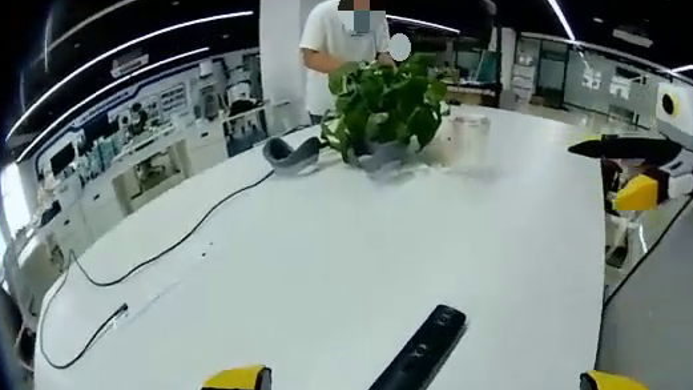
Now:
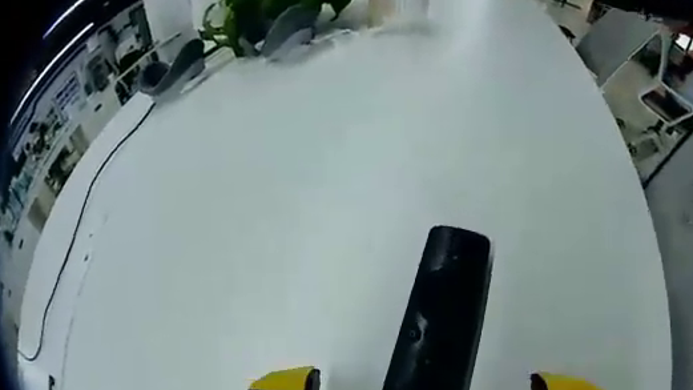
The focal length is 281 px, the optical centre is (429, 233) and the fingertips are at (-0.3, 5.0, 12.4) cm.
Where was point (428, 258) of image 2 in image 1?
[429, 316]
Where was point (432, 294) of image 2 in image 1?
[424, 338]
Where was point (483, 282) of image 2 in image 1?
[454, 338]
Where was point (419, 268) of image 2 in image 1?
[423, 320]
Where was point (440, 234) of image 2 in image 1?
[441, 309]
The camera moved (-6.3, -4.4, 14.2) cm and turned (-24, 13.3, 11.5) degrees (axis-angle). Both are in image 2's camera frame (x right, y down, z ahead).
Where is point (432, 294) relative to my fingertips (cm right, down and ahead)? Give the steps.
In image 1: (424, 338)
Lens distortion: too large to triangulate
Depth by eye ~ 14.9 cm
Right of the camera = (x - centre x) * depth / focal length = (432 - 429) * 14.9 / 281 = 0.2 cm
Down from the camera = (y - centre y) * depth / focal length = (294 - 233) * 14.9 / 281 = 3.2 cm
From the fingertips = (right, down, depth) - fingertips = (0.2, 3.2, 14.9) - (-0.3, 5.0, 12.4) = (0.5, -1.8, 2.5) cm
Between the fingers? no
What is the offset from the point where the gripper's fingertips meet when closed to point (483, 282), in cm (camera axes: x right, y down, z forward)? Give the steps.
In image 1: (454, 338)
Lens distortion: small
Without the rotation = (454, 338) rotated by (24, -13.3, -11.5) degrees = (396, 216)
Parallax in x = 396 - 483 = -87 px
Pixels from centre = 396 - 429 = -33 px
Depth = (focal length * move right - pixels from centre * move ahead) / parallax = (281 * (-6.3) - (-33) * 14.2) / (-87) = (-1770.3 - (-468.6)) / (-87) = -1301.7 / (-87) = 15.0 cm
Right of the camera = (x - centre x) * depth / focal length = (483 - 429) * 15.0 / 281 = 2.9 cm
Down from the camera = (y - centre y) * depth / focal length = (282 - 233) * 15.0 / 281 = 2.6 cm
From the fingertips = (right, down, depth) - fingertips = (2.9, 2.6, 15.0) - (-0.3, 5.0, 12.4) = (3.2, -2.4, 2.6) cm
Between the fingers? no
